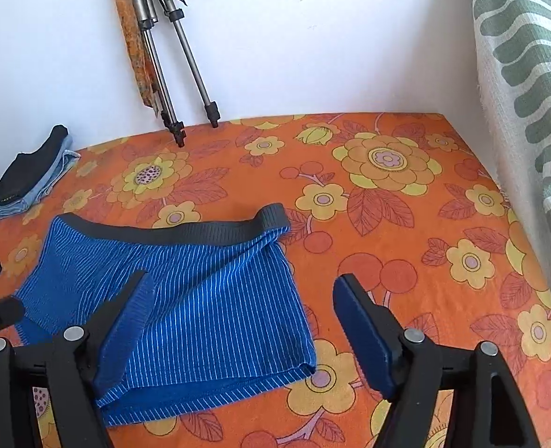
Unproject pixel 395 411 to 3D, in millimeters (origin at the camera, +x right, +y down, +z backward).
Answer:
(29, 43, -52)

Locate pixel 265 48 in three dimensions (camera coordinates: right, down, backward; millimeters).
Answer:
(-11, -325, -468)

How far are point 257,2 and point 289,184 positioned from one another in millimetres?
338

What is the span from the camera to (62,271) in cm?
31.2

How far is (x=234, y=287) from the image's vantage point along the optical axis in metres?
0.290

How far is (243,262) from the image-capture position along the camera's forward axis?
0.997 feet

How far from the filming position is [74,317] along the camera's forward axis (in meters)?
0.256

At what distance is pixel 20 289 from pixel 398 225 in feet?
1.724

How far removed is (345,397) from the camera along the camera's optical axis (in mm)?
203

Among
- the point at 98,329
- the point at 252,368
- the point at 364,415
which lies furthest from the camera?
the point at 252,368

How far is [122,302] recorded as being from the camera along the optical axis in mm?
81

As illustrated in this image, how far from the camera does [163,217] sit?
15.16 inches

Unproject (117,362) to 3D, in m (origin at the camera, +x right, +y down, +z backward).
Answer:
(-0.045, 0.042, -0.069)

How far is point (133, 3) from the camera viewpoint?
0.339 metres

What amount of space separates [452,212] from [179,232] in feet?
1.148

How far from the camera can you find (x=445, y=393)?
185 millimetres

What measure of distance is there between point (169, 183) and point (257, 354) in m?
0.315

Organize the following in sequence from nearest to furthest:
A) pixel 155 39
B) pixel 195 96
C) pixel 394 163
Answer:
pixel 394 163 < pixel 155 39 < pixel 195 96

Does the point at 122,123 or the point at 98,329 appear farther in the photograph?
the point at 122,123

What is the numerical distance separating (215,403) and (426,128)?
1.780 ft

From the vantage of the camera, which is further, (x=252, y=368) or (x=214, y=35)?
(x=214, y=35)

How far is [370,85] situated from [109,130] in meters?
0.613

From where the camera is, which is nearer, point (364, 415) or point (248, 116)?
point (364, 415)
